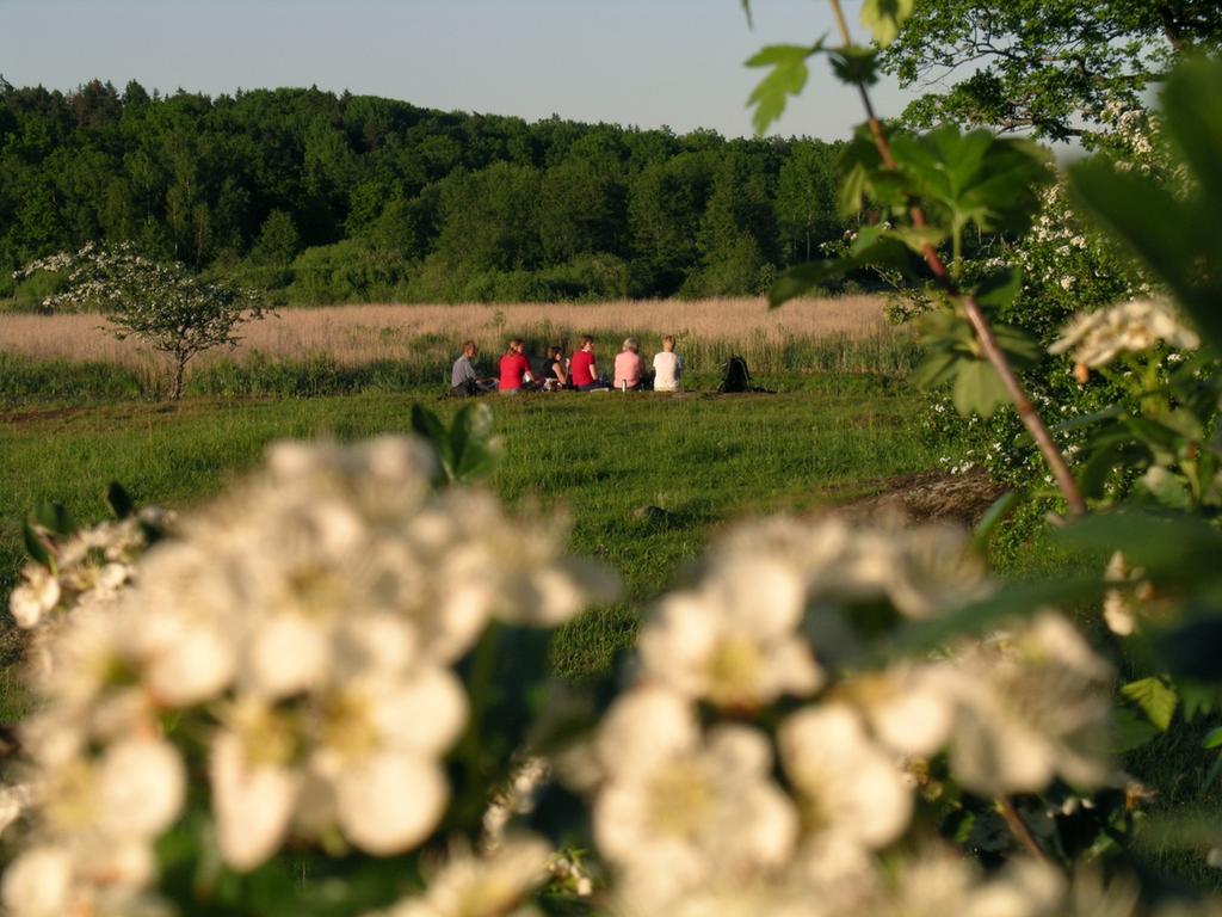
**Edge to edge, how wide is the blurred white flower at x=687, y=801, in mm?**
About 15 millimeters across.

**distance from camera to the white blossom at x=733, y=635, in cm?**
Close to 15.3 centimeters.

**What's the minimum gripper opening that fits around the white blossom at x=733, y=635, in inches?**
Something like 0.5 inches.

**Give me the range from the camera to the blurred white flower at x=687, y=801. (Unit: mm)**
Its depth is about 152 millimeters.

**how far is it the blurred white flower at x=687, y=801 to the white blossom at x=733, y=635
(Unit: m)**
Just about 0.013 meters.

